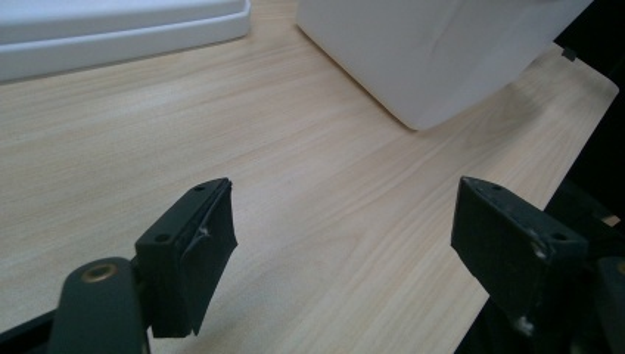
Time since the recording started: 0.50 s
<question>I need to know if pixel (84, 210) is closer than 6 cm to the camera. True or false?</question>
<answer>false</answer>
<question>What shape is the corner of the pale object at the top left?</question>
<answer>It is rounded.</answer>
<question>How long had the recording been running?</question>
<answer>The recording had been running for 0.50 s.</answer>
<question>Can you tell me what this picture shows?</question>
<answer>Two dark gripper fingers are held open over a light wood-grain surface, with a white object at the upper left and a white box-like object at the upper right.</answer>
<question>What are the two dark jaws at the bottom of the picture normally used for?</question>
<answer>Gripping and picking up objects</answer>
